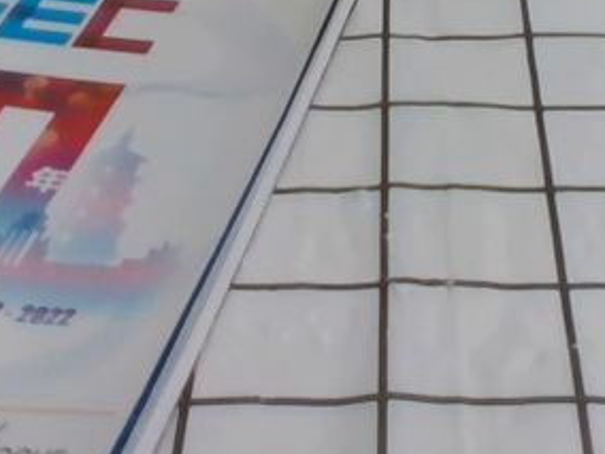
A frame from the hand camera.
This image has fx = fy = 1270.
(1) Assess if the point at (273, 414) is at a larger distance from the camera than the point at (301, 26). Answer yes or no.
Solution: No.
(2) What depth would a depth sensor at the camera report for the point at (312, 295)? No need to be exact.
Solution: About 337 millimetres.
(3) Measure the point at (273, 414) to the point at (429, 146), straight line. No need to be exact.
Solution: About 112 millimetres.
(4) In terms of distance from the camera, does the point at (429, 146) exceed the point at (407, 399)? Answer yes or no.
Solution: Yes.
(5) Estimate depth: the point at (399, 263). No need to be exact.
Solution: About 344 millimetres.
